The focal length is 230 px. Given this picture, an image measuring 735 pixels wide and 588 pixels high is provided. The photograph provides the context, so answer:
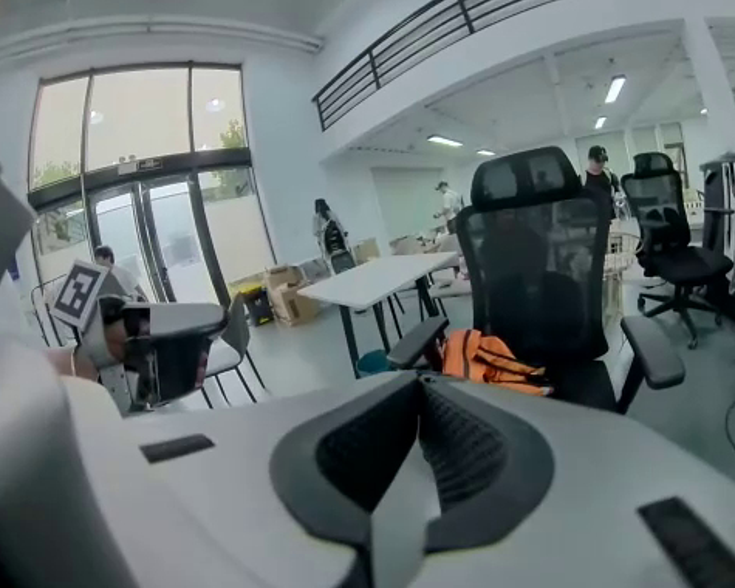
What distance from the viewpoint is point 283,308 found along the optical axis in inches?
126.26

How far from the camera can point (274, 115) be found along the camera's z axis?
3.330m

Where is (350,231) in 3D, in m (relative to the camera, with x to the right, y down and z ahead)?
(-0.359, -1.225, 4.537)

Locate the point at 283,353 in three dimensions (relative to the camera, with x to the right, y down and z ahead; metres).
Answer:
(-0.889, 0.636, 2.500)

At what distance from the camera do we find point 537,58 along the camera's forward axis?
1.235 meters

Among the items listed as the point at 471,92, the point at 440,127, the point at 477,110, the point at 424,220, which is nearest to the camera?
the point at 471,92

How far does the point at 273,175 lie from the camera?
353.5cm

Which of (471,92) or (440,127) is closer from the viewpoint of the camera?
(471,92)

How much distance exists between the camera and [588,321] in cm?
52.4

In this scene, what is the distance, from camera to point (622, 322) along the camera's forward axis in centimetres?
35.2

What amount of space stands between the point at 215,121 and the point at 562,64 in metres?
5.074

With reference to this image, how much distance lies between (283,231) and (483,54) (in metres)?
3.690

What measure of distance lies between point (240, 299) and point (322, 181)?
3.215 meters

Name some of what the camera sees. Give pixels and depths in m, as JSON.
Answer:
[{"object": "seat", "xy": [584, 382], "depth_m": 0.500}]

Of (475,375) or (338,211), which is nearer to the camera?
(475,375)

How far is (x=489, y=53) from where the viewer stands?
132.3 cm

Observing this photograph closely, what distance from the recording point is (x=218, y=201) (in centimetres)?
332.5

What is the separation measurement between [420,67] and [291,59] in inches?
122.34
